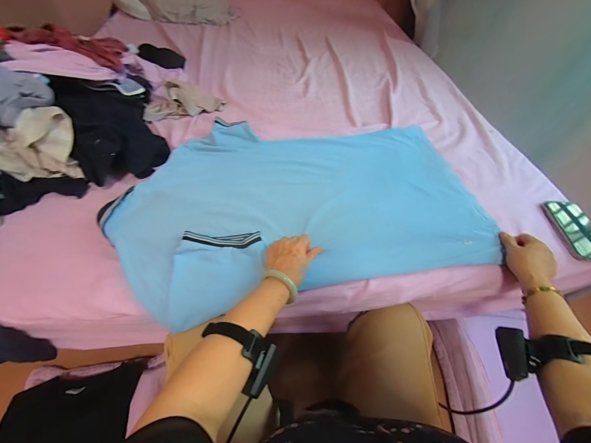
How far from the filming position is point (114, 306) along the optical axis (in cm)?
42.7

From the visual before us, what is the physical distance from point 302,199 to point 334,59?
0.78 metres

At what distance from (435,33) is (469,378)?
131.3 centimetres

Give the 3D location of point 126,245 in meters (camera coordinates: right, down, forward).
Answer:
(-0.311, 0.043, 0.456)

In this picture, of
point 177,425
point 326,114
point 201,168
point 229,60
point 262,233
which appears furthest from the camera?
point 229,60

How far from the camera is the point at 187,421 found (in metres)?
0.23

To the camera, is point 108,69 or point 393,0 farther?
point 393,0

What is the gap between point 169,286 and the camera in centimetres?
43.2

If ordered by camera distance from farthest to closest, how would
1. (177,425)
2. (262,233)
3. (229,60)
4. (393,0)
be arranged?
(393,0) → (229,60) → (262,233) → (177,425)

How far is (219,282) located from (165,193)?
238mm

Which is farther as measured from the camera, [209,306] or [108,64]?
[108,64]

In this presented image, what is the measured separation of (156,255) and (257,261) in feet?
0.60

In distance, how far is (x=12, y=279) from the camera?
0.42m

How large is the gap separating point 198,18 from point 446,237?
146.2 centimetres

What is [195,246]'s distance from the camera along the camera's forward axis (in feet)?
1.50

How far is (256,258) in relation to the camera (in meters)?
0.47

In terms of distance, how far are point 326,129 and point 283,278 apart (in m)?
0.50

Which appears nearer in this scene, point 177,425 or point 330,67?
point 177,425

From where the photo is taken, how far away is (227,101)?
802 mm

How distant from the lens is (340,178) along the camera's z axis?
0.61 metres

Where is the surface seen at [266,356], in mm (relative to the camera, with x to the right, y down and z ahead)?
(-41, 194, 355)

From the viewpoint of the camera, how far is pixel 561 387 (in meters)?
0.32

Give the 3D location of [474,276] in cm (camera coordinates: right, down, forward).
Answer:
(34.4, 10.6, 47.7)
